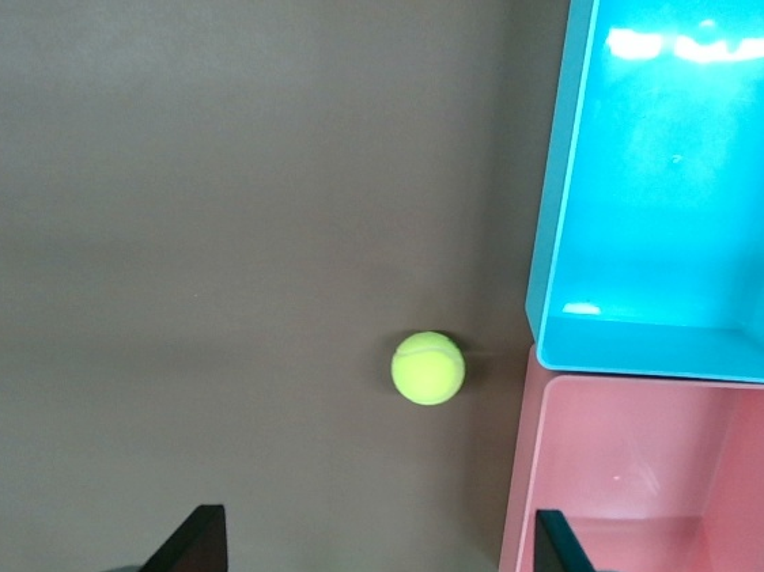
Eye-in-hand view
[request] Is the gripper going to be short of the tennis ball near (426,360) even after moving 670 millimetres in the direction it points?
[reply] no
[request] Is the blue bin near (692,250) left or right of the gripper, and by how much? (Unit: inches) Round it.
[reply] 10 inches right
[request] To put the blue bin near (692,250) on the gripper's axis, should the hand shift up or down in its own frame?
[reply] up
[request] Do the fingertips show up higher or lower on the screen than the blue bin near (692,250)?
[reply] lower
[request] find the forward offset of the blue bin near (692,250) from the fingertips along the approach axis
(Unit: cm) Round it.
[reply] 33 centimetres
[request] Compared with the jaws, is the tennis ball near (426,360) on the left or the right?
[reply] right
